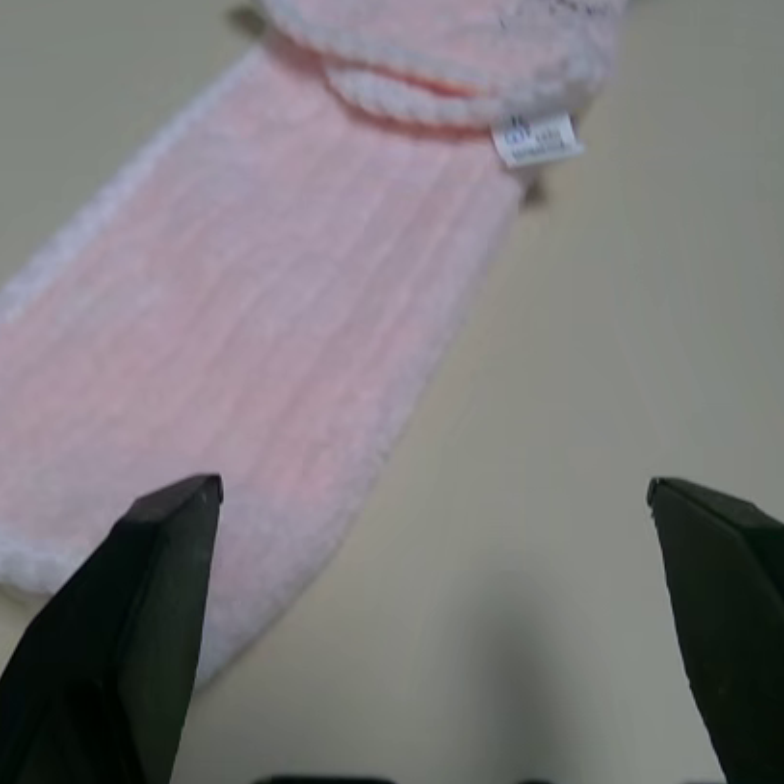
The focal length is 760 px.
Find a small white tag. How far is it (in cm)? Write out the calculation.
Pixel: (538, 141)
Endpoints: (496, 148), (577, 131)
Span in pixels = sqrt((577 - 496)^2 + (148 - 131)^2) = 83 px
Real span ≈ 2.9 cm
Distance from the camera = focal length * real span / span in pixels = 760 * 2.9 / 83 = 26.6 cm
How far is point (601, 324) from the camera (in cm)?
22.9
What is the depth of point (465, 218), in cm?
24.2
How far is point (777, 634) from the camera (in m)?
0.085
